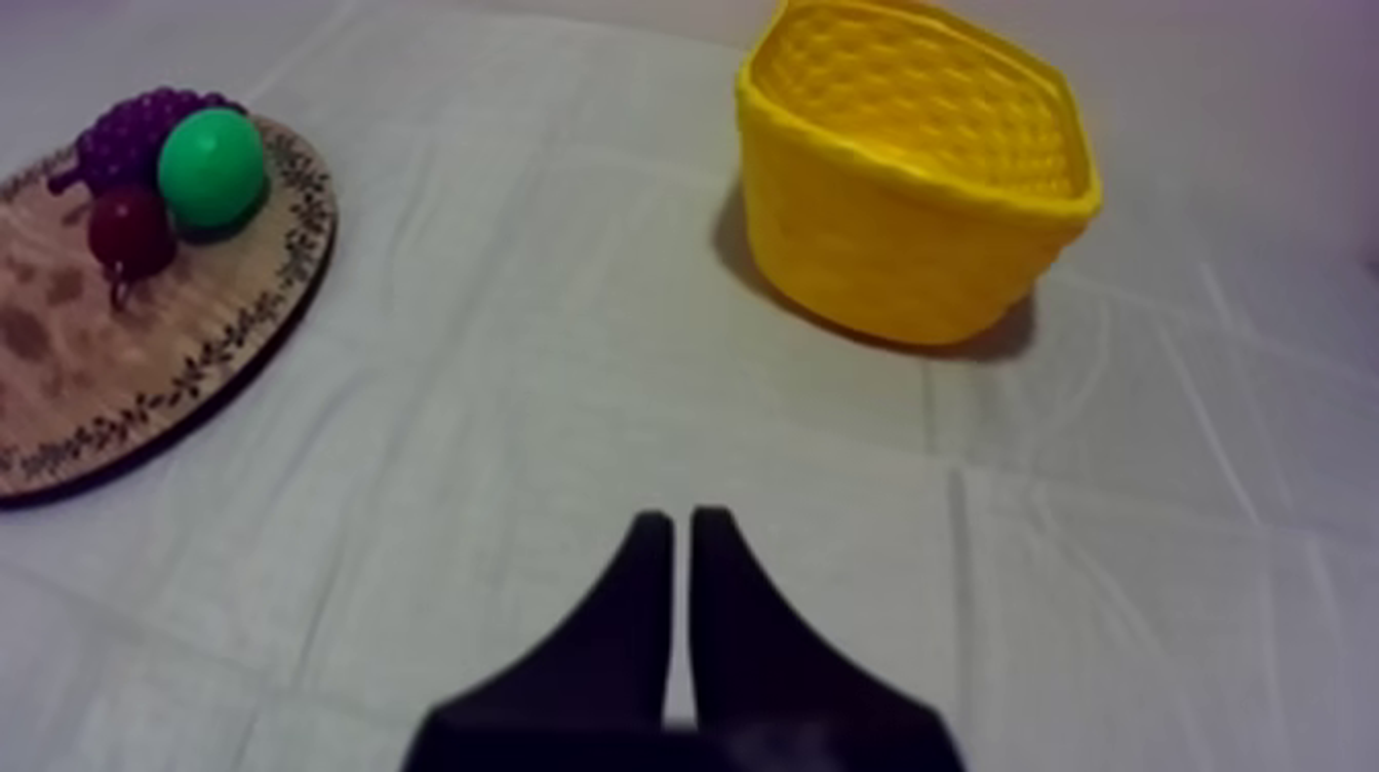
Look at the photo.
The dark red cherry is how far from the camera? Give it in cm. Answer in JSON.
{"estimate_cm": 31.9}
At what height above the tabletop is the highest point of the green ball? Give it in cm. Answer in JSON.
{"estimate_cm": 5.9}
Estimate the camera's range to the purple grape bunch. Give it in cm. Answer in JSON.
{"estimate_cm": 35.0}
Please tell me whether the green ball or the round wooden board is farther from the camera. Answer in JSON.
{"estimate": "green ball"}
